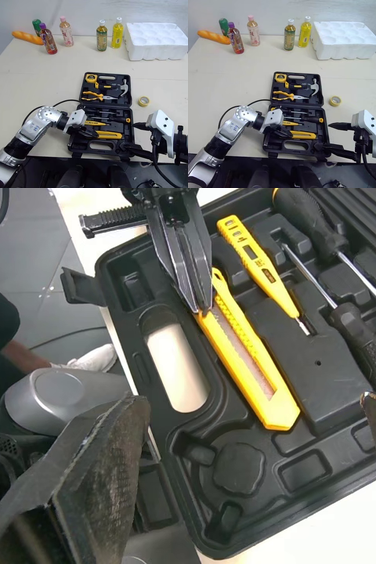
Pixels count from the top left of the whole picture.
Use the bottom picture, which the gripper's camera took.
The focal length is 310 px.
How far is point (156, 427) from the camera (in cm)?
17.5
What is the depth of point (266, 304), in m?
0.205
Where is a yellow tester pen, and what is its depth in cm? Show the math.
Pixel: (258, 254)
Opposite edges: (257, 282), (275, 269)
Span in pixels = sqrt((275 - 257)**2 + (282 - 269)**2) = 22 px
Actual span ~ 1.6 cm
Depth = focal length * actual span / span in pixels = 310 * 1.6 / 22 = 22.5 cm
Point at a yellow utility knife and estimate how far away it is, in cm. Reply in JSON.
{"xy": [250, 365], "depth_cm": 19.0}
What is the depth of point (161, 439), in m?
0.172
